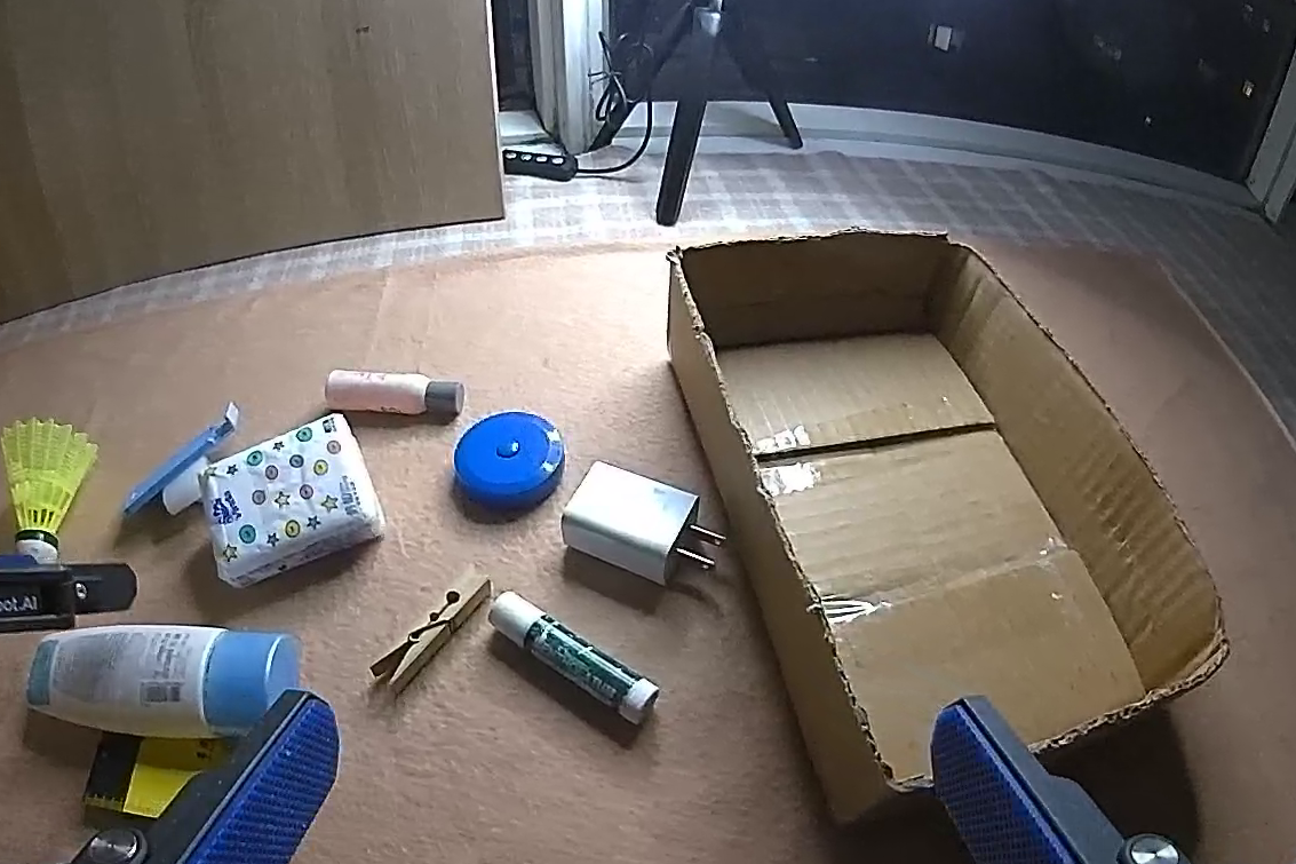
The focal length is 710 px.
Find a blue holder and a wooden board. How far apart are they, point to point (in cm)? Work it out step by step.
Blue holder: at (510, 461), depth ≈ 30.6 cm
Wooden board: at (199, 28), depth ≈ 33.2 cm
Gap across the image ≈ 38.5 cm
Depth gap = 33.2 - 30.6 = 2.6 cm
Total distance = √(gap across the image² + depth gap²) = √(38.5² + 2.6²) = 38.6 cm
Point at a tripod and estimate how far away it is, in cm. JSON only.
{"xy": [714, 17], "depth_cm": 39.7}
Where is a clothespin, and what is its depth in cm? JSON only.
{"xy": [466, 596], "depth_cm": 26.8}
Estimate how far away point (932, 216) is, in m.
0.481
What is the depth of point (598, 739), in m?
0.243
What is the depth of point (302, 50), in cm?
36.2
